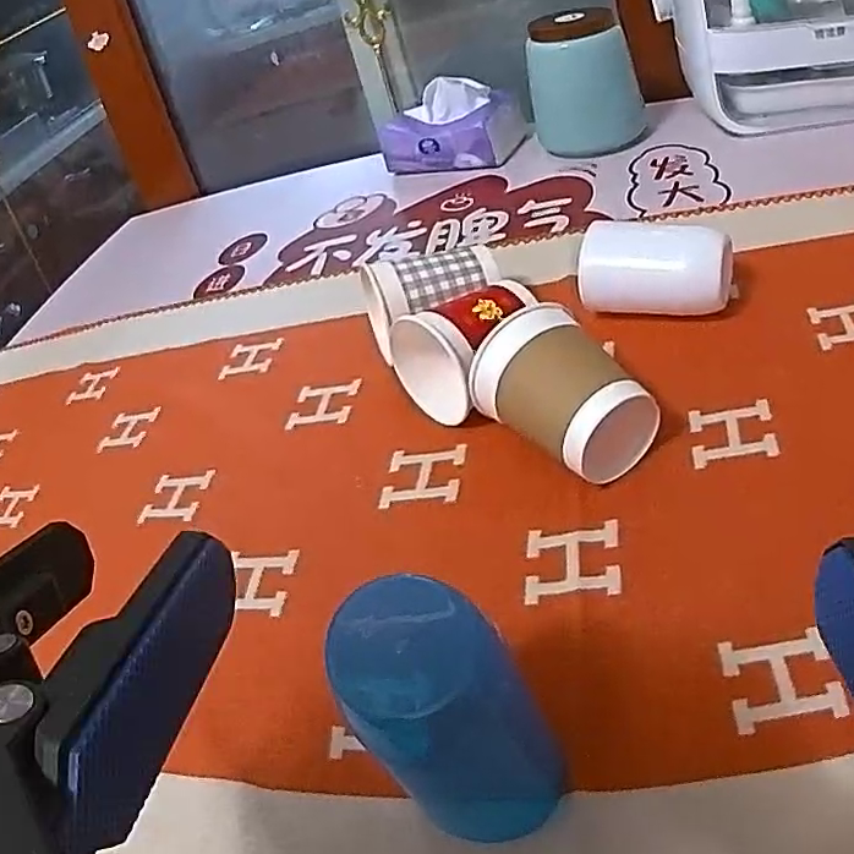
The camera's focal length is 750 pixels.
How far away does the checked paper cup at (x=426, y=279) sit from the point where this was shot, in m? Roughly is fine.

Roughly 0.50 m.

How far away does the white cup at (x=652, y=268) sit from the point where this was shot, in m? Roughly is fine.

Roughly 0.47 m.

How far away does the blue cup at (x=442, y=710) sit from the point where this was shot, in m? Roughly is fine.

Roughly 0.20 m.

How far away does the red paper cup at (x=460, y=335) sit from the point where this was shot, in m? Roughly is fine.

Roughly 0.43 m.

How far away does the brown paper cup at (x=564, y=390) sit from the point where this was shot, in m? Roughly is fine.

Roughly 0.38 m.

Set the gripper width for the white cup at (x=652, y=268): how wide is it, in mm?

Roughly 59 mm.

